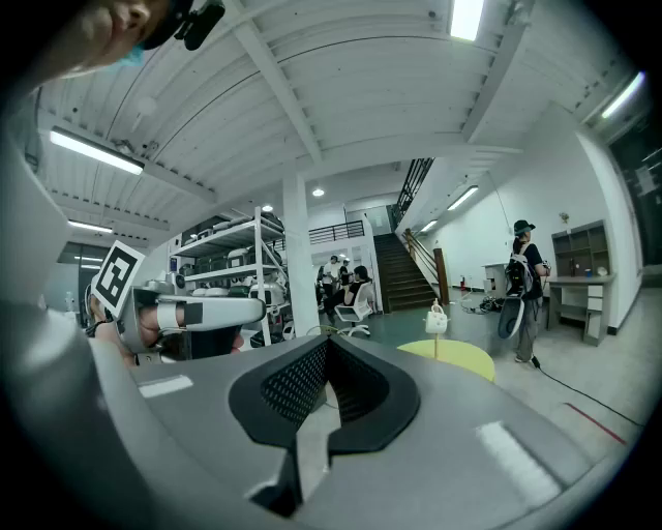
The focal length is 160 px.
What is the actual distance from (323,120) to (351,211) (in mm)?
7412

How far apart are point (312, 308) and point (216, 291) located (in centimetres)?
114.7

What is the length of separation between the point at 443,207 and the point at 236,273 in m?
5.193

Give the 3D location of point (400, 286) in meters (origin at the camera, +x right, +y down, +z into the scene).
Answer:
(1.829, 0.667, 3.868)

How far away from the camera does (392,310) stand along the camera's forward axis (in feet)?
10.871

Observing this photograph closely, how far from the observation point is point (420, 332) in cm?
199.3

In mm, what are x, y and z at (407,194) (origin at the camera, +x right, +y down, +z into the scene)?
(2574, -2268, 4757)

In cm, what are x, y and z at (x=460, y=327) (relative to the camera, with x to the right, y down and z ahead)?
(183.2, 94.5, 173.1)

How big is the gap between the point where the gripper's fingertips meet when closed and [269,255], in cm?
152.4

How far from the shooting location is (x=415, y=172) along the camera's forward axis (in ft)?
11.995

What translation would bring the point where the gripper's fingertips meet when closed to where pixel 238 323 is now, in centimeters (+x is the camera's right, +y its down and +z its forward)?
(-7.1, 0.0, 0.9)

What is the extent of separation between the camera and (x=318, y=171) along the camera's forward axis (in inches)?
72.61

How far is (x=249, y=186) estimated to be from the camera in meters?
2.025

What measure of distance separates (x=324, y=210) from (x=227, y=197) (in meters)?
6.501

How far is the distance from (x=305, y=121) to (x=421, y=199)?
128.53 inches

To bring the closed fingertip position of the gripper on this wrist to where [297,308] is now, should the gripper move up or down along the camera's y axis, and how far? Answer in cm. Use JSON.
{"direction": "down", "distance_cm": 48.6}

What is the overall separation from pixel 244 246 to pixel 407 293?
360.3 cm

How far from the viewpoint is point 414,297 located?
133.45 inches

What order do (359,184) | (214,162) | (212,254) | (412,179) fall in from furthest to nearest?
(359,184) > (412,179) > (212,254) > (214,162)

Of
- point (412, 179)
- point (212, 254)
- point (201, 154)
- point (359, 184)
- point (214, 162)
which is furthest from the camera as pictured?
point (359, 184)

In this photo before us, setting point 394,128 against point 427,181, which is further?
point 427,181

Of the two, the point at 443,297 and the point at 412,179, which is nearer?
the point at 443,297

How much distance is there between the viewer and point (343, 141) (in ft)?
5.406

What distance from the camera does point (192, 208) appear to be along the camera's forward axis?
2.350 metres

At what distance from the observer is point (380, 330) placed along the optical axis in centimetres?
240.2

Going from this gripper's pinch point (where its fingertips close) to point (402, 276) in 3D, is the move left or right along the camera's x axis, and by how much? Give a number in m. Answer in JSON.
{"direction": "right", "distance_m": 2.047}
